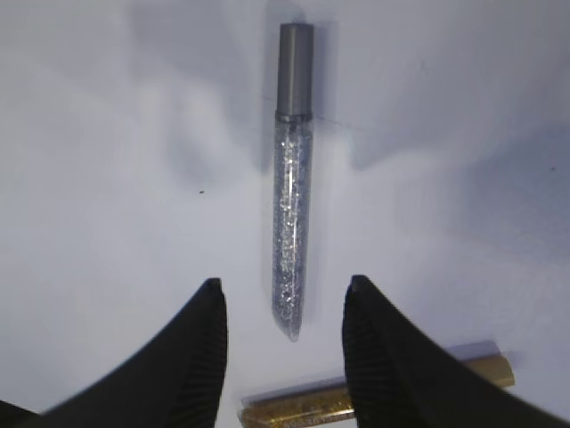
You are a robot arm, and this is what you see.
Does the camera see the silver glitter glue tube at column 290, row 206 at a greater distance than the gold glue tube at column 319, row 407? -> Nope
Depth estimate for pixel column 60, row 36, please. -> Approximately 6.4 inches.
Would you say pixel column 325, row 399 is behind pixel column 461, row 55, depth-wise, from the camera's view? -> Yep
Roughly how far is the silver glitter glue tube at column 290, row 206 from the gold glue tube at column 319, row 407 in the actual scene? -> ~4.2 inches
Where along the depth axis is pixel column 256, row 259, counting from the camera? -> Around 7.6 inches.
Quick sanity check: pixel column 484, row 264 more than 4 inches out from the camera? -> Yep
